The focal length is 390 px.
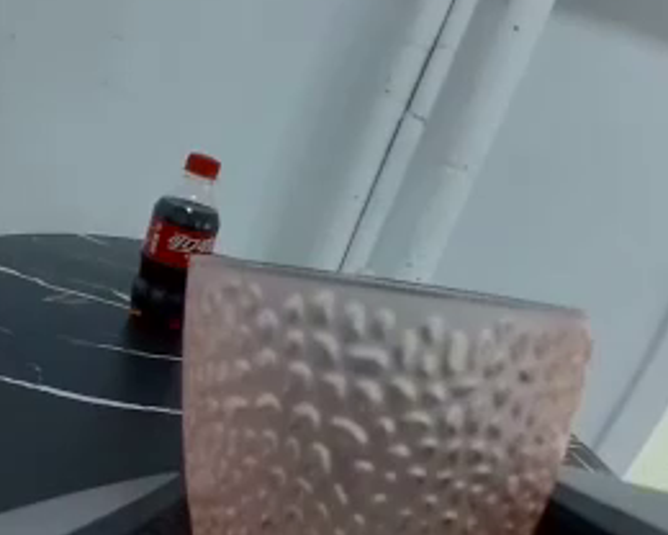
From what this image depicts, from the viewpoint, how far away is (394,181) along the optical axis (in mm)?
776

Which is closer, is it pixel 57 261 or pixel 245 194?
pixel 57 261

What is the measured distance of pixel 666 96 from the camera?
2.224 ft

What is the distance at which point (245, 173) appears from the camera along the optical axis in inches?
35.92

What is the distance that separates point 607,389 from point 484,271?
404 mm

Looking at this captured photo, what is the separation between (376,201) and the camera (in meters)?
0.793

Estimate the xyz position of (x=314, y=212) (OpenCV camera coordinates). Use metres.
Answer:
(-0.047, -0.134, 0.934)

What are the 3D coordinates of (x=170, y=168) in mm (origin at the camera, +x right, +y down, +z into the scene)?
(-327, -200, 741)

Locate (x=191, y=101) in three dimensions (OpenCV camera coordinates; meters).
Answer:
(-0.282, -0.328, 0.716)

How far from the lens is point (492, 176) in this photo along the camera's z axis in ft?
2.798

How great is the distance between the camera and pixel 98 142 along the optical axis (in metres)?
0.600

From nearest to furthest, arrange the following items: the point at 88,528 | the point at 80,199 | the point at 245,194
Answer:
the point at 88,528, the point at 80,199, the point at 245,194

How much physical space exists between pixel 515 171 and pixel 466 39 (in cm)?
31.0

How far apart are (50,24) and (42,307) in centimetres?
45.3

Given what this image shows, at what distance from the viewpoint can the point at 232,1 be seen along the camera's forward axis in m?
0.681

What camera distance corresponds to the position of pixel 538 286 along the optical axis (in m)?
0.816

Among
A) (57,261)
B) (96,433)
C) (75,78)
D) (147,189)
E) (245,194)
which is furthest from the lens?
(245,194)

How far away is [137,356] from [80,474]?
0.426 feet

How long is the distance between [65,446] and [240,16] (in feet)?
2.662

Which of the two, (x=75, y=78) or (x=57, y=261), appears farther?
(x=75, y=78)

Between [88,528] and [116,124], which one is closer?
[88,528]

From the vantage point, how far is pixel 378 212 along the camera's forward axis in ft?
2.600

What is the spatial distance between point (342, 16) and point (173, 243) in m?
0.910
